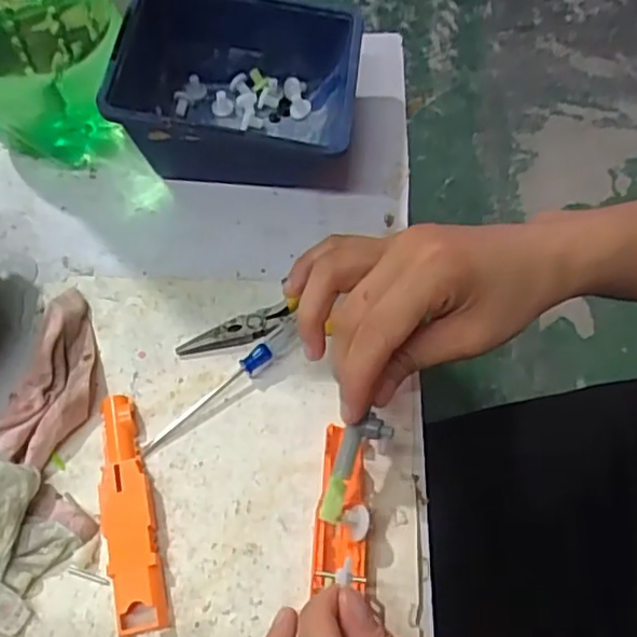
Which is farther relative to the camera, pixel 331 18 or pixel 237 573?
pixel 331 18

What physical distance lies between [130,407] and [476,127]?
1158 millimetres

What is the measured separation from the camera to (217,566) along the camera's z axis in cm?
29.6

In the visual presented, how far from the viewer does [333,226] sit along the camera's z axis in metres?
0.41

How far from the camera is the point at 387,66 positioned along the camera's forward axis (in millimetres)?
482

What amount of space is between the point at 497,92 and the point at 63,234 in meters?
1.18

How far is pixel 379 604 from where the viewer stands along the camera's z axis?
0.942ft

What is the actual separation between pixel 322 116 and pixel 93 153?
15.0 cm

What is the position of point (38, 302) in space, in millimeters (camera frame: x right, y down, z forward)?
(-162, -9, 374)

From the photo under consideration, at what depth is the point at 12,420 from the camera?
316 mm

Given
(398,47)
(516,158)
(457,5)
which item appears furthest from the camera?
(457,5)

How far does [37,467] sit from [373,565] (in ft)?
0.57

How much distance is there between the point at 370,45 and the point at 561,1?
1167 mm

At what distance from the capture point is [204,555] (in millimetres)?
298

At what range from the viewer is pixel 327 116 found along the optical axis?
43.0 centimetres

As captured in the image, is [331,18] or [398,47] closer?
[331,18]

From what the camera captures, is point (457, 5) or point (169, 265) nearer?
point (169, 265)

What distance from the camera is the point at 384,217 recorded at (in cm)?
41.0

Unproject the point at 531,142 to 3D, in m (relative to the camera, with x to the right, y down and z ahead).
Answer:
(0.392, -0.319, 1.327)

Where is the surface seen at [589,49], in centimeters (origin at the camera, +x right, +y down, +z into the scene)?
(52.4, -51.8, 143.1)

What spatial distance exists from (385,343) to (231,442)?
0.10m

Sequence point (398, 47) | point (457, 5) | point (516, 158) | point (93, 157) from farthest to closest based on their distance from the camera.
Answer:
point (457, 5), point (516, 158), point (398, 47), point (93, 157)

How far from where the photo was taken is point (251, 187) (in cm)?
42.2
